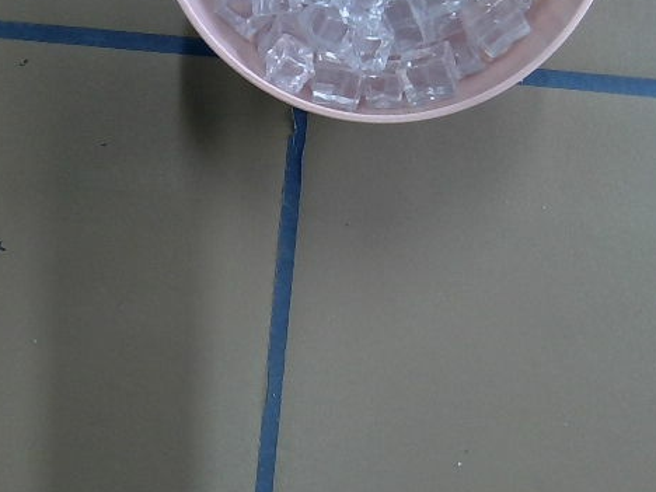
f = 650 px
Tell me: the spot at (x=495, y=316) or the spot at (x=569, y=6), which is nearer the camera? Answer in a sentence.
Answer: Looking at the spot at (x=495, y=316) and the spot at (x=569, y=6), the camera sits closer to the spot at (x=569, y=6).
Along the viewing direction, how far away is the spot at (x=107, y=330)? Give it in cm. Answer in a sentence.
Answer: The range from the camera to the spot at (x=107, y=330) is 37.4 centimeters.
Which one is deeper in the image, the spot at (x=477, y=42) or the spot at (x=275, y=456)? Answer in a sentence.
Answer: In terms of distance to the camera, between the spot at (x=275, y=456) and the spot at (x=477, y=42) the larger belongs to the spot at (x=275, y=456).
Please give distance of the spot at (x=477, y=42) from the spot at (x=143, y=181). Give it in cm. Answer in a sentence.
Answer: The segment joining the spot at (x=477, y=42) and the spot at (x=143, y=181) has a length of 19.6 centimeters.
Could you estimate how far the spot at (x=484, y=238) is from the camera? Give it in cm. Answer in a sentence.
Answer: The distance between the lens and the spot at (x=484, y=238) is 38.1 centimeters.
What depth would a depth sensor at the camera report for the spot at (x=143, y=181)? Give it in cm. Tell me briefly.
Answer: The spot at (x=143, y=181) sits 36.9 centimeters from the camera.
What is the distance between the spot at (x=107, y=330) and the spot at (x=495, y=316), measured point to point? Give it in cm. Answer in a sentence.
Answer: The Euclidean distance from the spot at (x=107, y=330) to the spot at (x=495, y=316) measures 22.7 centimeters.
